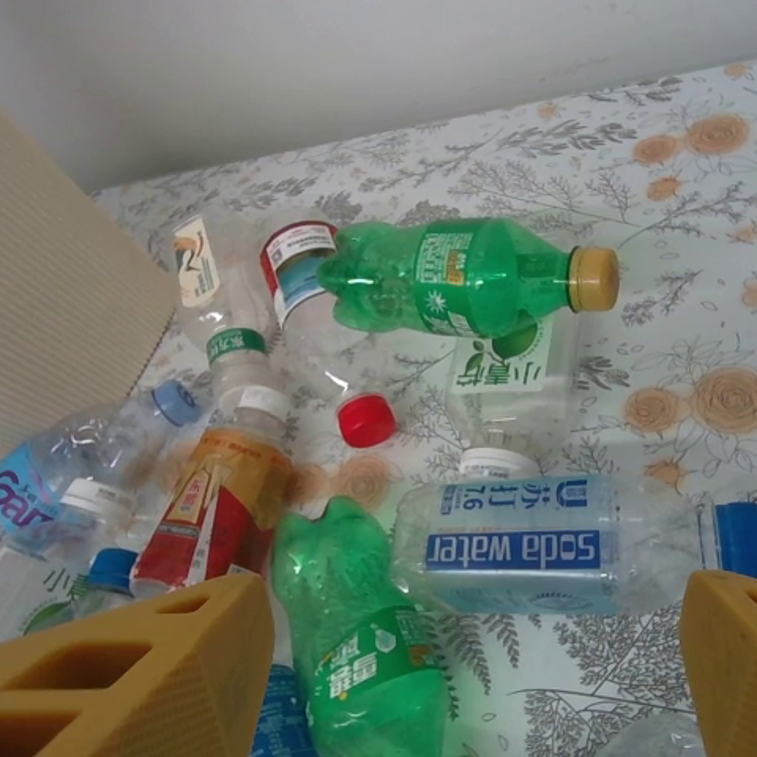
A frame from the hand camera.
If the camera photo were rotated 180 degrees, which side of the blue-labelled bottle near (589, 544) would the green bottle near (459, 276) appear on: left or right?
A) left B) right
B)

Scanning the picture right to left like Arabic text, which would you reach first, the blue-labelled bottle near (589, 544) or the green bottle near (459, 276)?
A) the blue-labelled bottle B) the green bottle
A)

